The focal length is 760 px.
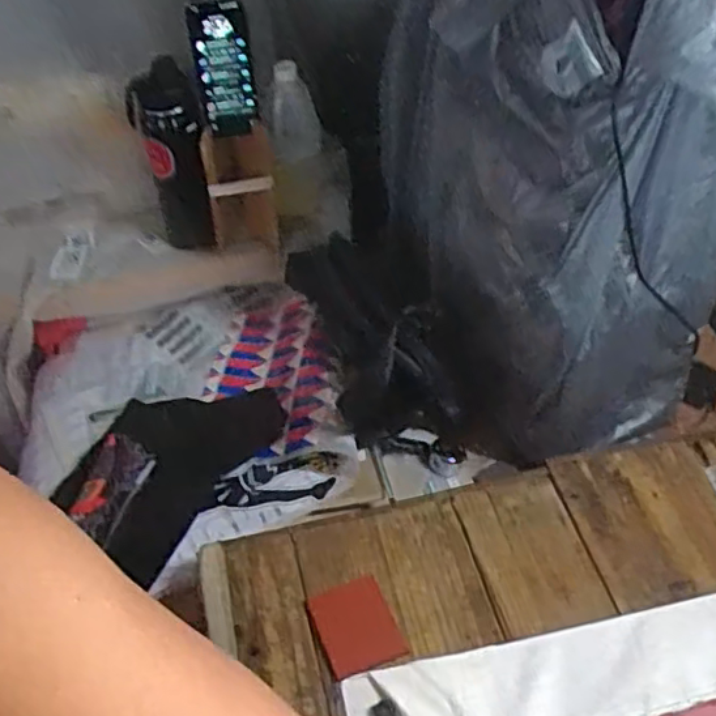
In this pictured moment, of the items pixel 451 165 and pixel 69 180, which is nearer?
pixel 451 165

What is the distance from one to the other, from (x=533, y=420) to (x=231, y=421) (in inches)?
16.13

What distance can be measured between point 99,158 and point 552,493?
31.23 inches

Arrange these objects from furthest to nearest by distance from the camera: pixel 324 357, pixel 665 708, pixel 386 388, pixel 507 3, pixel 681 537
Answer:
pixel 324 357, pixel 386 388, pixel 681 537, pixel 507 3, pixel 665 708

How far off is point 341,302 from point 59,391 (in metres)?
0.45

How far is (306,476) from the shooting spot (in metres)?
0.99

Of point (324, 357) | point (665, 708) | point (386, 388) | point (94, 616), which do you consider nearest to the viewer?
point (94, 616)

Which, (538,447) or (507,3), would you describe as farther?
(538,447)

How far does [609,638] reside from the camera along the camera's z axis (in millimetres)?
585

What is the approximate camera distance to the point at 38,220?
3.825ft

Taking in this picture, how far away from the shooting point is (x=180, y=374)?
1147 mm

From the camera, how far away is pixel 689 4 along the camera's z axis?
596 millimetres

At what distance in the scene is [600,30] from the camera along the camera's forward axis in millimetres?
669

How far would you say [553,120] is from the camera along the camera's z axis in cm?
71.7

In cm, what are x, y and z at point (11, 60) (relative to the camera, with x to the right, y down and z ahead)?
(-49.1, -42.1, 108.0)

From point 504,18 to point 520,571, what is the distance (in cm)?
56.0

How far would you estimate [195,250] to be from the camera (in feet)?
3.89

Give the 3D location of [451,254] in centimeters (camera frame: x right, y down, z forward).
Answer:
(12.2, -13.6, 99.8)

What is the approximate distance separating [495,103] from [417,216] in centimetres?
31.5

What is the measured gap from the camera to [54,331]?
1.18 metres

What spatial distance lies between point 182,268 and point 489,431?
1.799 ft

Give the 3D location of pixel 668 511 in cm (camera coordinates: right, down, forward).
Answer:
(35.8, 17.7, 87.9)
